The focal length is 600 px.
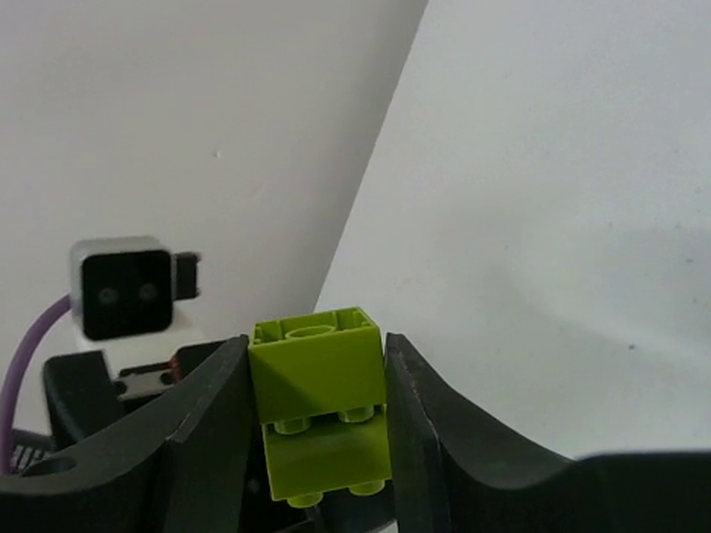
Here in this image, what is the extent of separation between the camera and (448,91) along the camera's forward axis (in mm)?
589

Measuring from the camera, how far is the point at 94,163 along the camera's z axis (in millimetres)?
680

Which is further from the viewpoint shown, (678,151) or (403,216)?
(403,216)

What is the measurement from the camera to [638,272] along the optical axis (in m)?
0.307

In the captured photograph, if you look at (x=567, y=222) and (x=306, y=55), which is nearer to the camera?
(x=567, y=222)

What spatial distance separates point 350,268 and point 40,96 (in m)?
0.391

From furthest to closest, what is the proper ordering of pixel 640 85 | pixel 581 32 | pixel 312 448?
pixel 581 32 → pixel 640 85 → pixel 312 448

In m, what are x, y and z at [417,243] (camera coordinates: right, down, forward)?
(0.055, -0.020, 0.539)

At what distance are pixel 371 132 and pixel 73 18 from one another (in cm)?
37.4

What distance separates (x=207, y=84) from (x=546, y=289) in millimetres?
509

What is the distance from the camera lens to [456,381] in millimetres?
415

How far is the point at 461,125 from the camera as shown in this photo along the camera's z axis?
1.774 feet

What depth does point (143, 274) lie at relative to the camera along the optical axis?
0.272 metres

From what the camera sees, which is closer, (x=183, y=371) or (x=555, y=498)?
(x=555, y=498)

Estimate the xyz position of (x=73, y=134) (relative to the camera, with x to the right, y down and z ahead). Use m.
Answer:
(-0.318, -0.149, 0.668)

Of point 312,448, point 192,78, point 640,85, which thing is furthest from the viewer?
point 192,78

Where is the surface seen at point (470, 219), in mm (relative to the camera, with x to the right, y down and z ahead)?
(89, -37, 472)

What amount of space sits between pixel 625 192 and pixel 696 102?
0.056 meters

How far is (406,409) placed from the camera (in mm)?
98

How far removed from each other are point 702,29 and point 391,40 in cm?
51.2

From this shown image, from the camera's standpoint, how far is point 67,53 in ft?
2.149

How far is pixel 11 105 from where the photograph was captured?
25.26 inches

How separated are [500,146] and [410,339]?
168 mm
